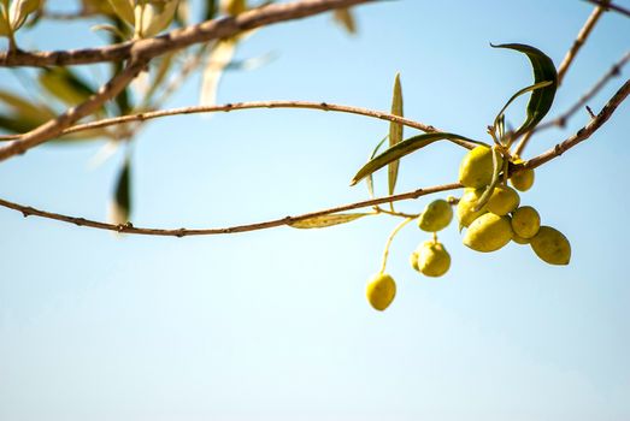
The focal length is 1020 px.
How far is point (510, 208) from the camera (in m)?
0.390
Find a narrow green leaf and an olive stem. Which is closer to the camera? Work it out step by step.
Narrow green leaf: at (402, 152), depth: about 39.7 cm
Olive stem: at (389, 242), depth: about 46.7 cm
Comparison: 39.7 < 46.7
Answer: narrow green leaf
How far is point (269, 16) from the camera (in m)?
0.292
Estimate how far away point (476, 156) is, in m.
0.388
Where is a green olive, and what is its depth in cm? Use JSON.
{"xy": [488, 232], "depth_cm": 39.2}
